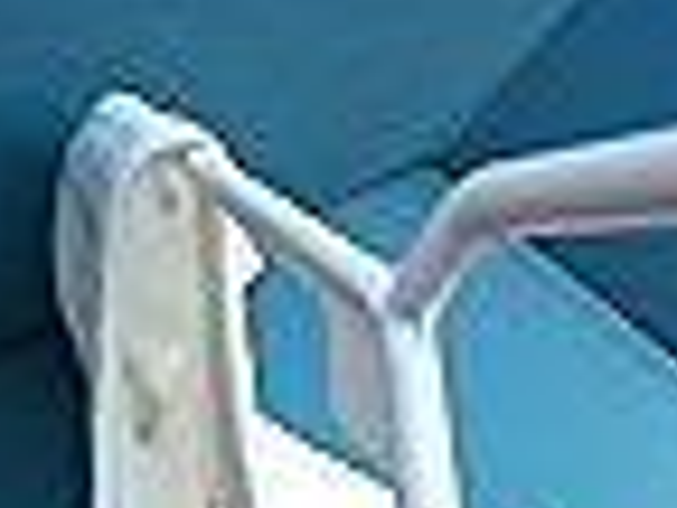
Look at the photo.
Query: The surface at (258,136) is less than 70 cm from camera, true?
[A] No
[B] Yes
Result: [B] Yes
Query: Is the surface at (249,145) further away from the camera than the surface at (503,362)?
[A] Yes
[B] No
Result: [B] No
Query: More than 50 cm between the camera and the surface at (503,465)?
[A] No
[B] Yes
Result: [B] Yes
Query: The surface at (578,409) farther than the surface at (277,381) by?
[A] 19 cm
[B] 9 cm
[C] 4 cm
Result: [A] 19 cm
